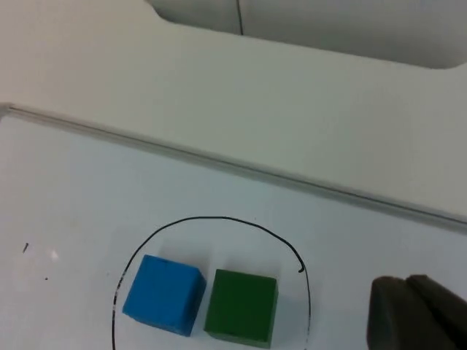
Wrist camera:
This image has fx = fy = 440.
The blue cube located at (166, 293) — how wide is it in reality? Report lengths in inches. 2.4 inches
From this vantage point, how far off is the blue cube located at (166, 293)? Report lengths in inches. 14.0 inches
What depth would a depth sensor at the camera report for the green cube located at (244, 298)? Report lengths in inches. 13.6 inches
